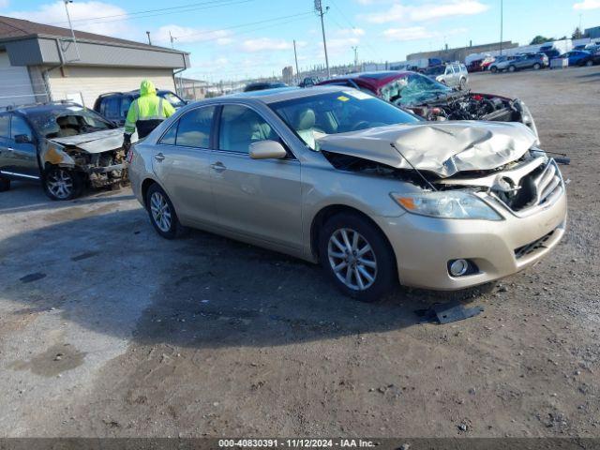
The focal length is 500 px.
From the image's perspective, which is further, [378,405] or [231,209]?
[231,209]

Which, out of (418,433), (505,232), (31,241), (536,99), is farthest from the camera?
(536,99)

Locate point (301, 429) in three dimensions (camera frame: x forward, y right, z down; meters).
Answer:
(2.77, 0.01, 1.14)

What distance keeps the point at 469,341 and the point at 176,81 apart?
114ft

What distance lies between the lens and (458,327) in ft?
11.8

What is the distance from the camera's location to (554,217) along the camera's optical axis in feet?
12.8

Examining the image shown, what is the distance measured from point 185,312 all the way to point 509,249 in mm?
2643

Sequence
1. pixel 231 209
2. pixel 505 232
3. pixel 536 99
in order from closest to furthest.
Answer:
pixel 505 232
pixel 231 209
pixel 536 99

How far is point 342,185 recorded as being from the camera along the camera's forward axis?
3850mm

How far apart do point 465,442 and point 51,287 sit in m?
4.34

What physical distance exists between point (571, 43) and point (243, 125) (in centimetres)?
7835

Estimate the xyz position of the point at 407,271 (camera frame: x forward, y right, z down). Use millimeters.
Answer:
(3633, 783, 339)

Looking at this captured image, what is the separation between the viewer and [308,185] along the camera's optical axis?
13.4ft

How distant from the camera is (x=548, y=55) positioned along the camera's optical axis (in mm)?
55250

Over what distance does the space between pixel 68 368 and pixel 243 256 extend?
86.7 inches

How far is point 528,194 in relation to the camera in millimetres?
3896

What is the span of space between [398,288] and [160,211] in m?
3.33

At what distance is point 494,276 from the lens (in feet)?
11.8

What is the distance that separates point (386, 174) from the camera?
12.3 feet

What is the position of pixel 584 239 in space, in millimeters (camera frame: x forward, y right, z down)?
(4855, 2775, 142)

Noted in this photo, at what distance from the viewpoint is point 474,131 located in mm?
4145

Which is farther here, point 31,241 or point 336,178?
point 31,241

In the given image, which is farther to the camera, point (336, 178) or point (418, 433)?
point (336, 178)
